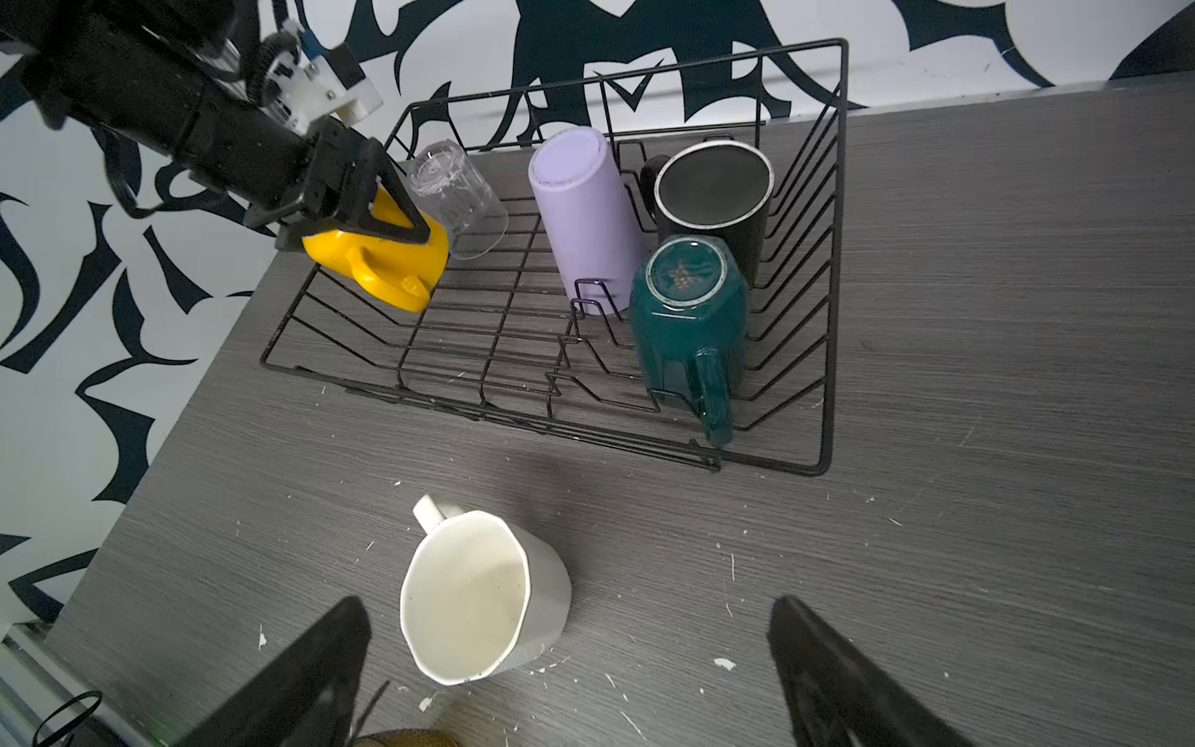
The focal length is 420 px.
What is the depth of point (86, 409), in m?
0.53
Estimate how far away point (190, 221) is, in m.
0.60
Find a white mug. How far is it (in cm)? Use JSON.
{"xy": [487, 589], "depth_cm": 31.2}
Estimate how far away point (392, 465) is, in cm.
42.7
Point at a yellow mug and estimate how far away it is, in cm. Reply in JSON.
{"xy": [396, 271], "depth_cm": 35.0}
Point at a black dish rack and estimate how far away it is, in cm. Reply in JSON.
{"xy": [512, 356], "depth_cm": 43.5}
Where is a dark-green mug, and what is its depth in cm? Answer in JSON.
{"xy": [691, 286], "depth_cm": 24.1}
